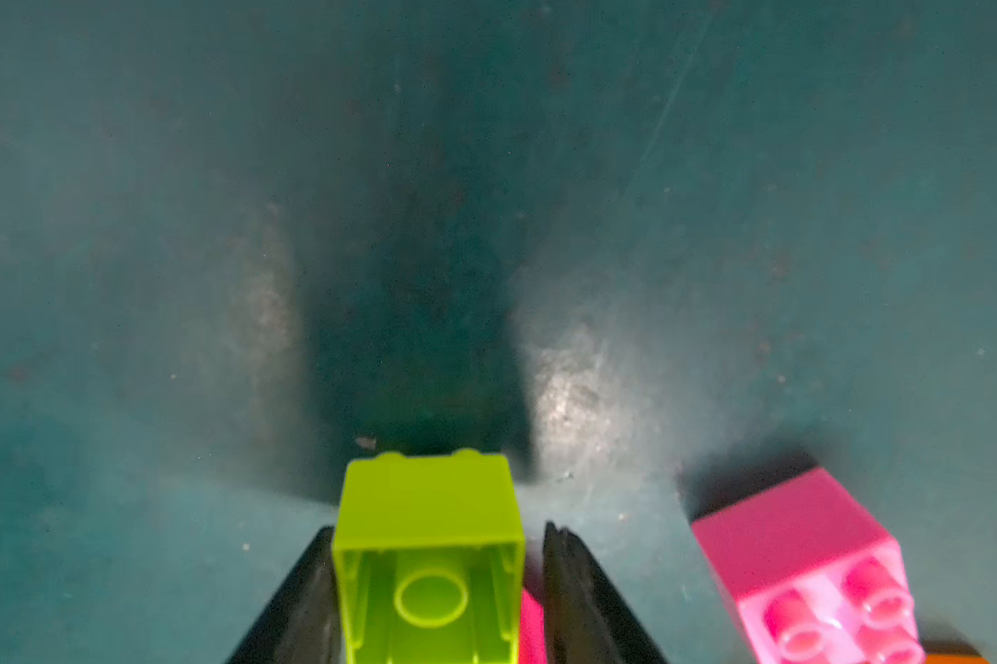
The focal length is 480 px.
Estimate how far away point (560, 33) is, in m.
0.073
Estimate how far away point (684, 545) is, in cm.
11.0
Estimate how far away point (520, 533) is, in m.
0.076
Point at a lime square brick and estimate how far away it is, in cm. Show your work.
Location: (430, 528)
Opposite edges: (335, 567), (523, 559)
Size in pixels = √((523 − 335)² + (567 − 559)²) = 188 px
Physical size ≈ 3.0 cm
Distance = focal length × physical size / size in pixels = 480 × 3.0 / 188 = 7.7 cm
